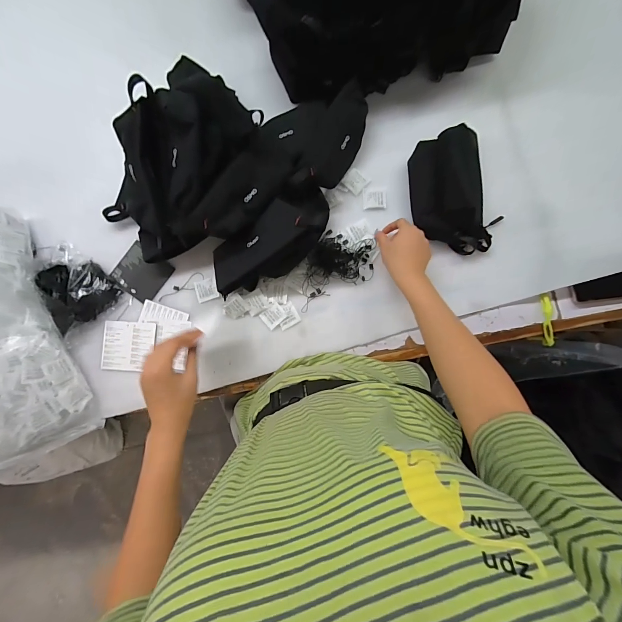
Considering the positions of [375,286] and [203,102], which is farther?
[375,286]

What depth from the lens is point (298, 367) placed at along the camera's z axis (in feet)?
1.807

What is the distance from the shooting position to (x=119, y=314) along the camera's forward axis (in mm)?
588

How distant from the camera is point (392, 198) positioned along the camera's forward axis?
22.70 inches

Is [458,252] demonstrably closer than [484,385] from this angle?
No

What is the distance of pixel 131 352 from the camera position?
583 mm

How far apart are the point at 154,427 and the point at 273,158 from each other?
0.423m

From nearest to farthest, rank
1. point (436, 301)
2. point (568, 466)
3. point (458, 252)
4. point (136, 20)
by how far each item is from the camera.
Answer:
point (568, 466) < point (436, 301) < point (458, 252) < point (136, 20)

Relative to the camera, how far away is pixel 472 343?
387 mm

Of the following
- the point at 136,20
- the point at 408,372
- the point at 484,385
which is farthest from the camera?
the point at 136,20

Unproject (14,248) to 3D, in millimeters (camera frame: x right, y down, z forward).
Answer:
(-532, -112, 563)

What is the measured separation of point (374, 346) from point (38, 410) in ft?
1.896

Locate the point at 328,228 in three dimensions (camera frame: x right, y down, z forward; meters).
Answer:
(0.033, -0.154, 0.584)

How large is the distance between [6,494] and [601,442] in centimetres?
203.2

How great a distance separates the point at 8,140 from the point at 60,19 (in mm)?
505

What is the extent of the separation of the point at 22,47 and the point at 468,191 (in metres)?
1.290

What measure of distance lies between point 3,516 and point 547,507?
6.540ft

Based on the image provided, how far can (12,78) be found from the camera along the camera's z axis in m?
0.863

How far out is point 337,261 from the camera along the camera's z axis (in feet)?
1.850

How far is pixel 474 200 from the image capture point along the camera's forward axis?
0.528 meters

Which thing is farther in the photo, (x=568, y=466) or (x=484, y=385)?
(x=484, y=385)

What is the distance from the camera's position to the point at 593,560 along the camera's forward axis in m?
0.182

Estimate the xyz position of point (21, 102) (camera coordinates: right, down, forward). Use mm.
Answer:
(-798, -574, 865)
